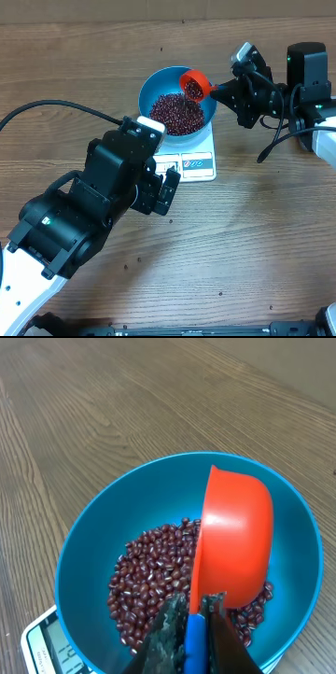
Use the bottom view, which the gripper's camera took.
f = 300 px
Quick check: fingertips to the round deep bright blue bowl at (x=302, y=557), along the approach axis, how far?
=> Something like 93 mm.
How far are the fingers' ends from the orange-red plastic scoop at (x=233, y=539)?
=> About 31 mm.
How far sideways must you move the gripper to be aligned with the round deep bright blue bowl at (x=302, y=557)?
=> 65 mm to the right, more or less.
